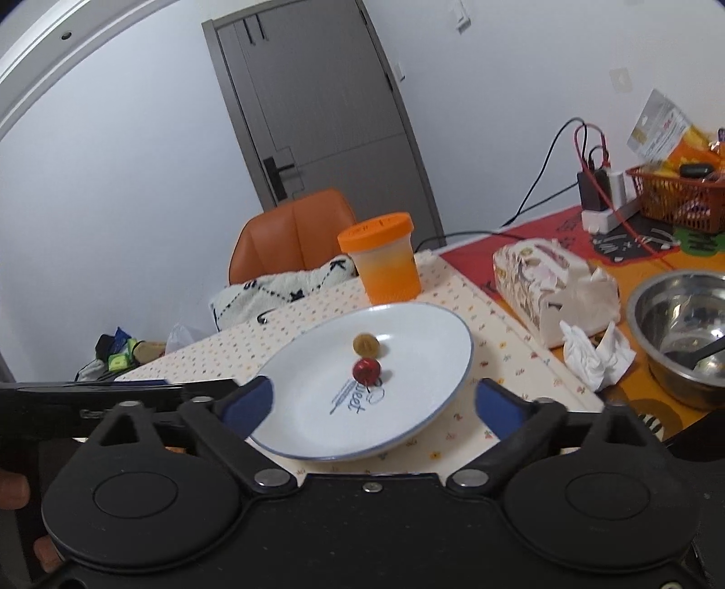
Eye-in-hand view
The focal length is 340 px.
Operator: Please compute the straight-line distance between point [134, 131] and point [361, 374].
(1) 194.3 centimeters (2) 108.3 centimeters
Robot: (1) 194.3 centimeters
Operator: Estimate the distance from the camera to point [242, 258].
(1) 101.1 centimeters (2) 186.5 centimeters
Robot: (1) 101.1 centimeters
Operator: What's the distance between point [544, 49] and point [567, 148]?
(1) 27.0 centimeters (2) 15.7 centimeters
Robot: (1) 27.0 centimeters
Operator: Depth estimate for point [567, 148], please.
(1) 34.6 centimeters (2) 70.8 centimeters (3) 16.9 centimeters
Robot: (2) 70.8 centimeters
